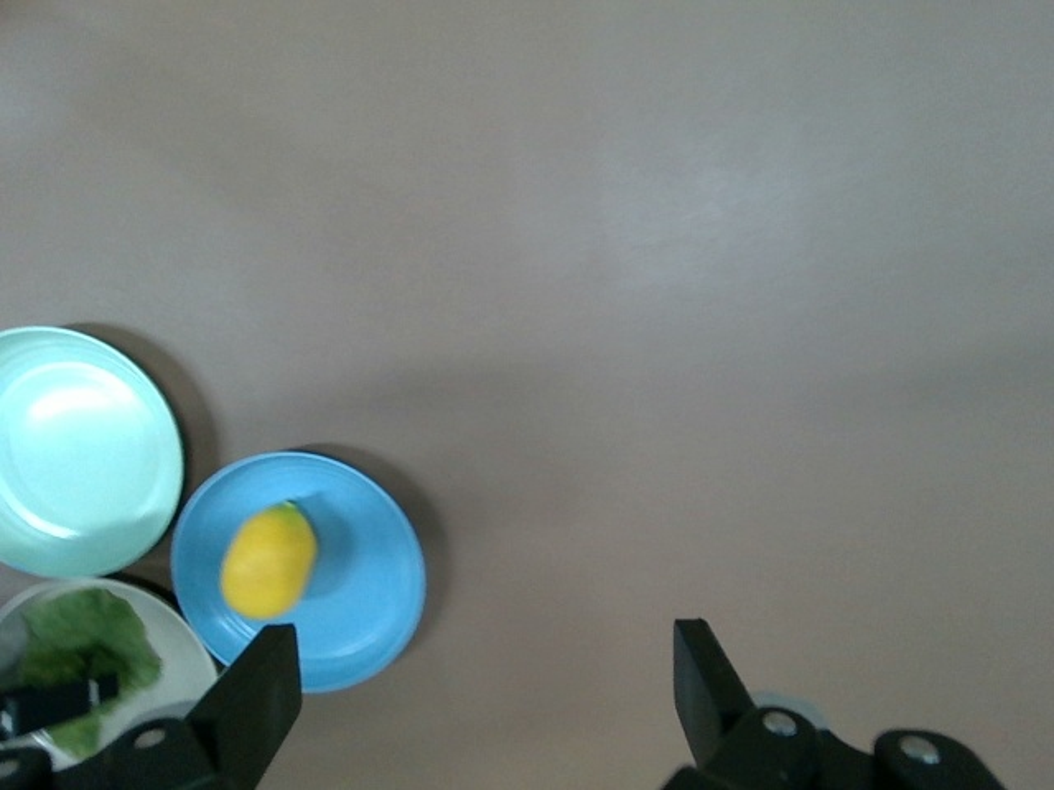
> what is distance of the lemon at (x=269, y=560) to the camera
0.458 metres
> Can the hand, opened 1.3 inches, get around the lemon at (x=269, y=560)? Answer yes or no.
no
